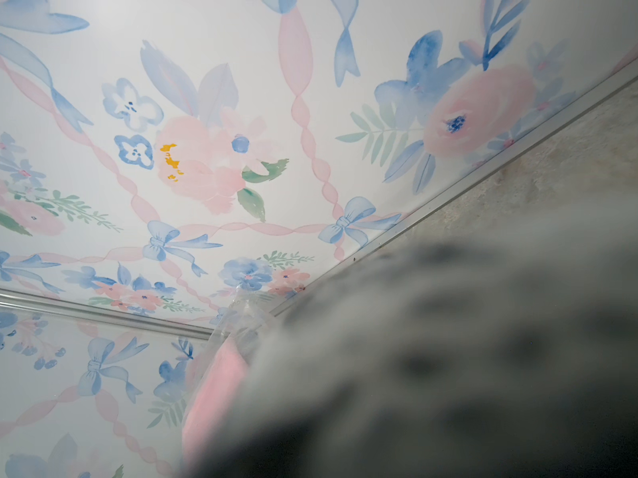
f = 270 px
### distance the spot at pixel (164,133) and the spot at pixel (274,46)
(A) 21 centimeters (B) 10 centimeters
A

### What distance is the spot at pixel (152,310) from the camera at?
(A) 83 centimeters (B) 164 centimeters
A

### The spot at pixel (164,133) or the spot at pixel (169,351), which one's closer?
(A) the spot at pixel (164,133) (B) the spot at pixel (169,351)
A

### What's the distance from my viewpoint to the spot at pixel (405,112)?
(A) 20 centimeters (B) 10 centimeters (C) 77 centimeters (D) 39 centimeters
D

